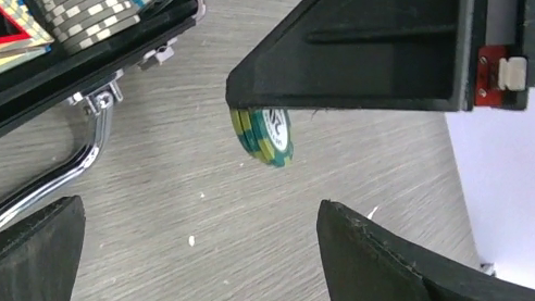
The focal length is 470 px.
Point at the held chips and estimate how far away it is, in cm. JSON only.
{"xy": [262, 136], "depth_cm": 18.1}
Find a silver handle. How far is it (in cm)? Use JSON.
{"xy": [63, 171], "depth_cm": 21.9}
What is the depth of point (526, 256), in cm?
64.1
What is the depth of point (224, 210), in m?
0.30
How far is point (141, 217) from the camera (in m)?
0.26
